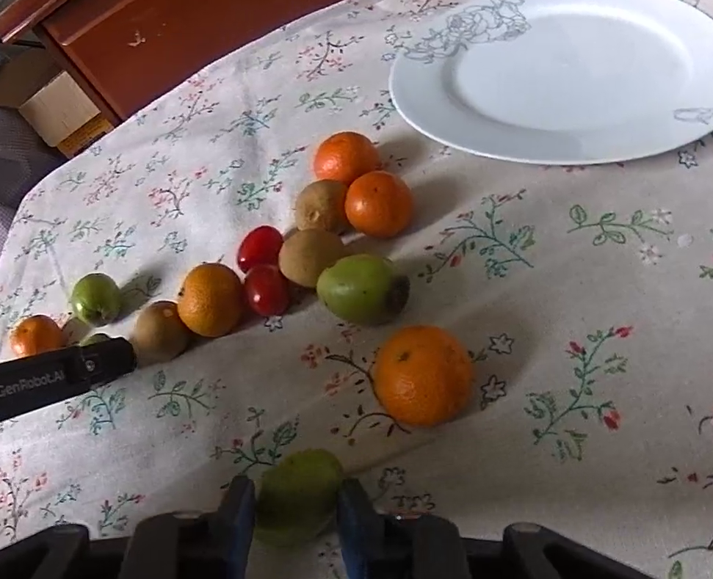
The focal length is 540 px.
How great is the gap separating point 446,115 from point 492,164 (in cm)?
4.1

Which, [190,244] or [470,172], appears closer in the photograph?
[470,172]

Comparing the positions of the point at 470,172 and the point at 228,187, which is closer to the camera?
the point at 470,172

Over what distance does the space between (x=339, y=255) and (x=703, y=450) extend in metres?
0.163

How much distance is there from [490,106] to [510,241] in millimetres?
98

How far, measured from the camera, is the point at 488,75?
11.80 inches

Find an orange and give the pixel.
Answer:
[423,376]

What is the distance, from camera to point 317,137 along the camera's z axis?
328 mm

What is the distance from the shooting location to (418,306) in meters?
0.222

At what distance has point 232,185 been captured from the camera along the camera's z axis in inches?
12.88

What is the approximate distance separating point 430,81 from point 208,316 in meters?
0.186

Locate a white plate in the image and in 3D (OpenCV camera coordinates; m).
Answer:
(568, 67), at (0.123, -0.129, 0.280)

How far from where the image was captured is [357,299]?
0.209 meters

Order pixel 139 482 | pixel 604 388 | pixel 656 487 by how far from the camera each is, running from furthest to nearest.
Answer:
pixel 139 482 > pixel 604 388 > pixel 656 487

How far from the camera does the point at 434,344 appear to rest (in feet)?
0.574

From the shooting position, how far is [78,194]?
1.413 ft

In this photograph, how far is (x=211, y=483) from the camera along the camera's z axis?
0.664 feet

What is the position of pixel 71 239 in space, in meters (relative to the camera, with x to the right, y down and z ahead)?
(-0.220, -0.044, 0.385)

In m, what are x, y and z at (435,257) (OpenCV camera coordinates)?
(0.034, -0.014, 0.234)
